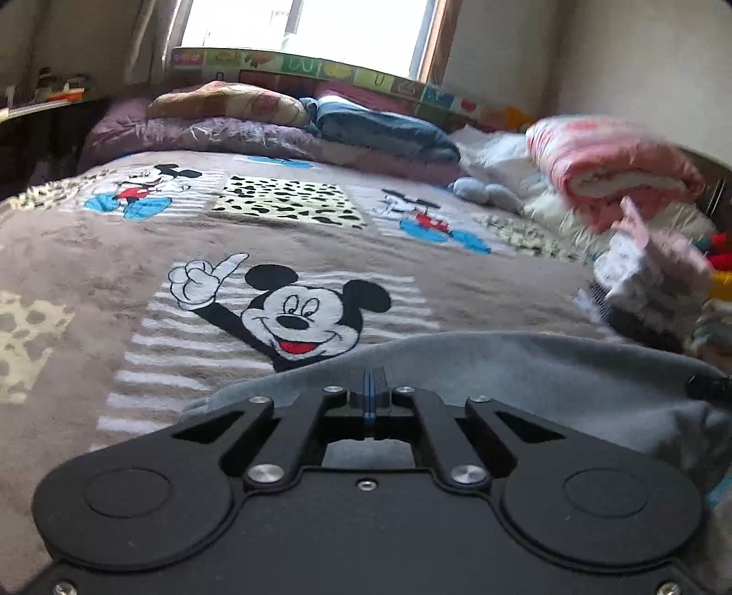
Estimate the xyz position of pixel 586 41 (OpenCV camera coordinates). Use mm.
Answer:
(1226, -1431, 1206)

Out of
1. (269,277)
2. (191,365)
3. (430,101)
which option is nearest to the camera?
(191,365)

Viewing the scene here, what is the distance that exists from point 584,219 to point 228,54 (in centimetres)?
151.6

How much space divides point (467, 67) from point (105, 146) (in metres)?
1.67

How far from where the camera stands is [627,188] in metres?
0.77

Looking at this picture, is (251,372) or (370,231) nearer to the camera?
(251,372)

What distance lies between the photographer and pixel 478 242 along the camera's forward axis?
2.159 ft

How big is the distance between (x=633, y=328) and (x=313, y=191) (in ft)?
2.29

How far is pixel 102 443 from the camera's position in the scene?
0.495 ft

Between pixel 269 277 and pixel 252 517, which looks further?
pixel 269 277

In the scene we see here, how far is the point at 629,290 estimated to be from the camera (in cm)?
44.8

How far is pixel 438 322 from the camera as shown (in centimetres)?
36.7

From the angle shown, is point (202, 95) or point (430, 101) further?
point (430, 101)

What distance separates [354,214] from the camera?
629mm

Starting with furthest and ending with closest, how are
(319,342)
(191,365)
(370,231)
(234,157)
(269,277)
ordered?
(234,157) > (370,231) > (269,277) > (319,342) > (191,365)

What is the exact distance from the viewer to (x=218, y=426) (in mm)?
79

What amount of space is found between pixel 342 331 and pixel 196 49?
1.50 metres

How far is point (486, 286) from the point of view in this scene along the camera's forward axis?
1.582 feet

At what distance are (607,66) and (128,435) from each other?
2.12 metres

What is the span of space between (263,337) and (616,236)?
629 millimetres

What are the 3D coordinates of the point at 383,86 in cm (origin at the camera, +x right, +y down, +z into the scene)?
(7.1, -96.8, 137.0)

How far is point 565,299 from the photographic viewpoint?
0.52 metres

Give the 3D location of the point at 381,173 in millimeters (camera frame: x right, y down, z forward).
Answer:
(45, -412, 1095)
